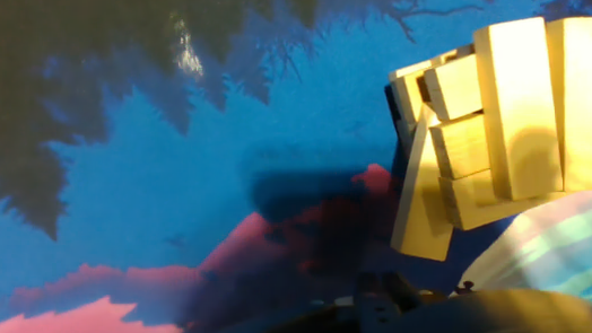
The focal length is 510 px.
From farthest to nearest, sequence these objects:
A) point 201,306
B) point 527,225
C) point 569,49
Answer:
point 527,225
point 201,306
point 569,49

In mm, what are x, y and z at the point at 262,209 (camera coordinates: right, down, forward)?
(-19, 25, 294)

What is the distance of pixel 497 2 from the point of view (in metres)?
0.304

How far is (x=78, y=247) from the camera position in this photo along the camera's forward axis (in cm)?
27.9

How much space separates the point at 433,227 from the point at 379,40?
11.4 centimetres

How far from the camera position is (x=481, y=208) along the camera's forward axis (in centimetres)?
23.5

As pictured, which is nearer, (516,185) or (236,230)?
(516,185)

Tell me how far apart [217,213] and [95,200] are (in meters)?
0.066

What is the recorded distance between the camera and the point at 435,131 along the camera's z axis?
23.6cm

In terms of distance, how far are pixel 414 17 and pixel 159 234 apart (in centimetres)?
19.1

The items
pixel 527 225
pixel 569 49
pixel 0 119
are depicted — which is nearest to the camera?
pixel 569 49

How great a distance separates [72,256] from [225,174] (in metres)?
0.093

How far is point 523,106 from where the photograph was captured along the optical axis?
219mm

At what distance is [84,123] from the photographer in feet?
0.896

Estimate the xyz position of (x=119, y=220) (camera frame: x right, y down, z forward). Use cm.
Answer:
(-9.7, 3.0, 28.1)

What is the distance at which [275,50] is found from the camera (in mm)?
286

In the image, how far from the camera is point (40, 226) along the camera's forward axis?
27.4cm

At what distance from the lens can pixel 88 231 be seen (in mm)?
279

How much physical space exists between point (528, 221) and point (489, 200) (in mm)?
105

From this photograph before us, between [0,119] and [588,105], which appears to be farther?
[0,119]

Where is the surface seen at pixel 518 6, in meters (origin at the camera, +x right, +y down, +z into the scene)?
(0.132, -0.095, 0.306)

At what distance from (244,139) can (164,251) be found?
0.253 ft

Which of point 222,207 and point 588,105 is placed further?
point 222,207
